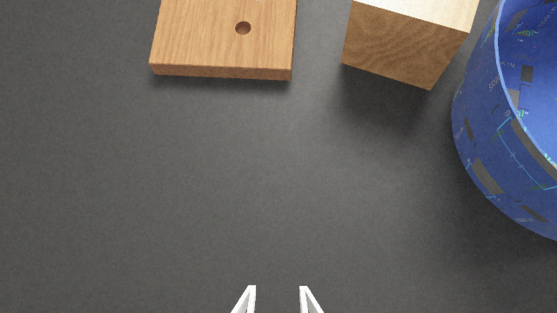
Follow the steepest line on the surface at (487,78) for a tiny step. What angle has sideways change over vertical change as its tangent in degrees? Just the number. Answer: 4
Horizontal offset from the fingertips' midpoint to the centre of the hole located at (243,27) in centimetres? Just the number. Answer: 15.0
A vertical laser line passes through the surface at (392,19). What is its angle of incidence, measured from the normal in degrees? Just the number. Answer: 90
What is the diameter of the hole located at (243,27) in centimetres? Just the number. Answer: 1.0
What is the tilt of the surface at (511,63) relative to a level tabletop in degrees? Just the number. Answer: 0
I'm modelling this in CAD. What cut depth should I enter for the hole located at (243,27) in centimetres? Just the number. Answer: 0.5
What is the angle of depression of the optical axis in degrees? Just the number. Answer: 72
